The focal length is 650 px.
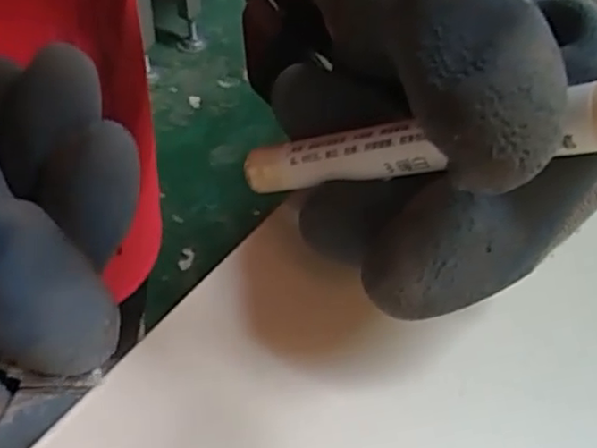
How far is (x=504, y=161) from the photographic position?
0.343 ft

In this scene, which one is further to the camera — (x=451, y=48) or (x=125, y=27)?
(x=125, y=27)

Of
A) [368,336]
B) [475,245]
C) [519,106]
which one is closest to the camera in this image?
[519,106]

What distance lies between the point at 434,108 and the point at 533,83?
0.058 ft

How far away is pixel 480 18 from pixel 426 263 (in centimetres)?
4.6

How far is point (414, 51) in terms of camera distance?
0.12 meters

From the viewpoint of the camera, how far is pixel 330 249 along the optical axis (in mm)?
152

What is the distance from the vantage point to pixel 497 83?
0.10m

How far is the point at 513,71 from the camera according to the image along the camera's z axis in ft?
0.34

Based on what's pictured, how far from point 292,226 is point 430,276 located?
0.06 metres

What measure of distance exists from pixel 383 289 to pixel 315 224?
0.03 m

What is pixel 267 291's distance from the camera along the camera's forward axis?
16.7 centimetres

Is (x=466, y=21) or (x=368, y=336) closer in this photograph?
(x=466, y=21)

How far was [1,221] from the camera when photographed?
137 millimetres

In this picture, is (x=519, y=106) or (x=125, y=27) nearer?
(x=519, y=106)

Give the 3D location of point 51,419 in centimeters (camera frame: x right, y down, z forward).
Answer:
(-5.4, 4.3, 14.3)

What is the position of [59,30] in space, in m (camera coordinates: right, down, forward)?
(-0.133, -0.108, 0.372)

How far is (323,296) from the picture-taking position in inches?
6.56

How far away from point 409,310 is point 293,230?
0.06 m

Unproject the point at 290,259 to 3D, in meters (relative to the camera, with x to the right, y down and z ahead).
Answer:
(-0.002, 0.010, 0.173)

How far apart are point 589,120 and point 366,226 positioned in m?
0.05

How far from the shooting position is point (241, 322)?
0.531ft

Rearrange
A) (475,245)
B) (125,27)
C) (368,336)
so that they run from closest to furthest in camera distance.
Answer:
(475,245), (368,336), (125,27)
